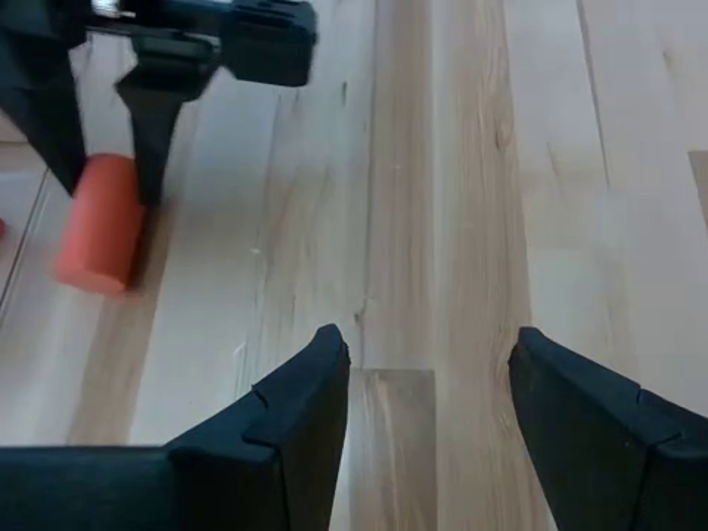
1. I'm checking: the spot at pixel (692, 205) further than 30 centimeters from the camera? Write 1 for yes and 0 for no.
0
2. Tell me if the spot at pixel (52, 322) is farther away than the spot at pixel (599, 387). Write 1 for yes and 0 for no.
1
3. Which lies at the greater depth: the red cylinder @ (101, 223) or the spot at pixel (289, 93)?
The spot at pixel (289, 93)
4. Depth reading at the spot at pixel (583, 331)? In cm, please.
Roughly 20.5 centimeters
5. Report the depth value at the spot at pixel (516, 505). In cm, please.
Roughly 18.3 centimeters
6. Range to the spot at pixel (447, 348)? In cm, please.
Roughly 20.9 centimeters
